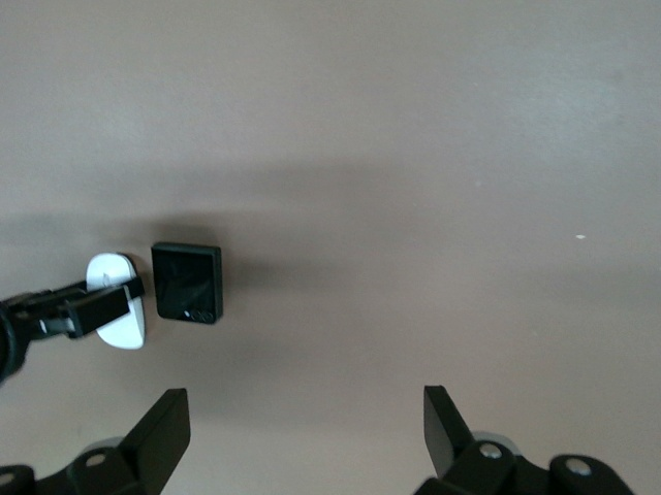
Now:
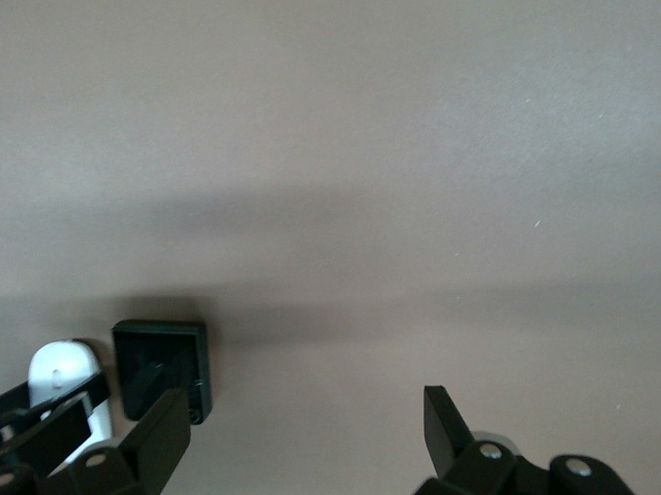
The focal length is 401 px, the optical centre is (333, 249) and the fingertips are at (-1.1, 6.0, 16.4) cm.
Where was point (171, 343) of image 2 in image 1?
[195, 259]
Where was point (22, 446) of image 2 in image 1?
[78, 307]
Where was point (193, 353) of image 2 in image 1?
[211, 267]
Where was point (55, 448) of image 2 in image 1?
[100, 311]
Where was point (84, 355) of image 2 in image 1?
[125, 264]
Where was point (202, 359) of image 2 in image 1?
[217, 273]
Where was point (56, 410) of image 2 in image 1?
[103, 292]
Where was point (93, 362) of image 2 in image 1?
[132, 269]
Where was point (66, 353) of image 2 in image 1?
[112, 261]
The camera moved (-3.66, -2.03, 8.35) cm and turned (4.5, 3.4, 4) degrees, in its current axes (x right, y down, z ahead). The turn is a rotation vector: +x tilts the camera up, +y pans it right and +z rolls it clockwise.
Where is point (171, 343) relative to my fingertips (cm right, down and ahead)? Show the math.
Match in image 1: (195, 259)
Lens distortion: small
Without the rotation = (195, 259) rotated by (-4.5, -3.4, -4) degrees = (169, 302)
Shift in y = 302 - 343 = -41 px
Pixels from centre = 302 - 249 = 53 px
Depth = (focal length * move down - pixels from centre * move ahead) / shift = (401 * (-2.03) - 53 * 8.35) / (-41) = (-814.03 - 442.55) / (-41) = -1256.58 / (-41) = 30.6 cm
Right of the camera = (x - centre x) * depth / focal length = (171 - 333) * 30.6 / 401 = -12.4 cm
Down from the camera = (y - centre y) * depth / focal length = (343 - 249) * 30.6 / 401 = 7.2 cm
Offset = (right, down, depth) - fingertips = (-12.4, 7.2, 30.6) - (-1.1, 6.0, 16.4) = (-11.3, 1.2, 14.2) cm
If I closed now, would that point be between the fingertips? no
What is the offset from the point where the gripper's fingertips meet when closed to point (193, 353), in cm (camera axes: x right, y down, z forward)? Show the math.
Match in image 1: (211, 267)
Lens distortion: small
Without the rotation = (211, 267) rotated by (-4.5, -3.4, -4) degrees = (186, 309)
Shift in y = 309 - 353 = -44 px
Pixels from centre = 309 - 249 = 60 px
Depth = (focal length * move down - pixels from centre * move ahead) / shift = (401 * (-2.03) - 60 * 8.35) / (-44) = (-814.03 - 501) / (-44) = -1315.03 / (-44) = 29.9 cm
Right of the camera = (x - centre x) * depth / focal length = (193 - 333) * 29.9 / 401 = -10.4 cm
Down from the camera = (y - centre y) * depth / focal length = (353 - 249) * 29.9 / 401 = 7.8 cm
Offset = (right, down, depth) - fingertips = (-10.4, 7.8, 29.9) - (-1.1, 6.0, 16.4) = (-9.3, 1.8, 13.5) cm
If I closed now, would that point be between the fingertips? no
